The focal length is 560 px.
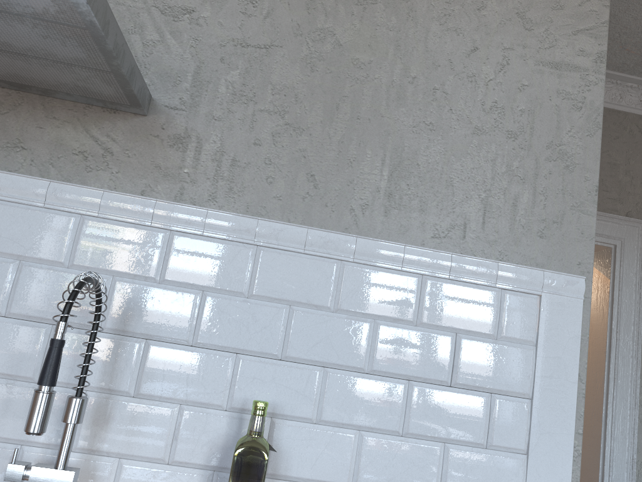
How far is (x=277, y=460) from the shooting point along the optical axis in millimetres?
1153

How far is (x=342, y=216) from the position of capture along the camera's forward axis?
1.31 meters

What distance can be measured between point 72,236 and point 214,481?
1.95ft

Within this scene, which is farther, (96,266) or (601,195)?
(601,195)

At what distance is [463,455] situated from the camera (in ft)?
3.96

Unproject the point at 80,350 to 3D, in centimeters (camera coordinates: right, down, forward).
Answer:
(-54, 23, 114)

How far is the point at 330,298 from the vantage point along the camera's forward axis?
4.04ft

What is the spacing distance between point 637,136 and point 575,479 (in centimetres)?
311

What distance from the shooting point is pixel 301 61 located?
1373 mm

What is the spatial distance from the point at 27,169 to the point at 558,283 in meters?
1.24

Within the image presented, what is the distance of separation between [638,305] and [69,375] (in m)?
3.36

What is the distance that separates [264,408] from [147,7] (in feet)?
3.22

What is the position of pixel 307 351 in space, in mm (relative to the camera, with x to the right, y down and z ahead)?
(-81, 238, 1203)

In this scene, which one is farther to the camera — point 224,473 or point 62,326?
point 224,473

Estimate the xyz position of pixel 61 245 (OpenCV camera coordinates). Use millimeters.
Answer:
(-601, 9, 1175)

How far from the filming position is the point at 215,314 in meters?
1.19

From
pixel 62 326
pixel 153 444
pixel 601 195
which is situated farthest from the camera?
pixel 601 195

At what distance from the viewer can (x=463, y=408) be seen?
123cm

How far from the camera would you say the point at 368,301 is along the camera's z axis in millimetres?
1241

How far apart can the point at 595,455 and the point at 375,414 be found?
9.02 feet

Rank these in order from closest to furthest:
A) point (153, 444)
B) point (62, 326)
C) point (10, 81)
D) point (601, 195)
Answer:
1. point (62, 326)
2. point (153, 444)
3. point (10, 81)
4. point (601, 195)

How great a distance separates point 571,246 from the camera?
1377 millimetres

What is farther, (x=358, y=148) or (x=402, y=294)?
(x=358, y=148)
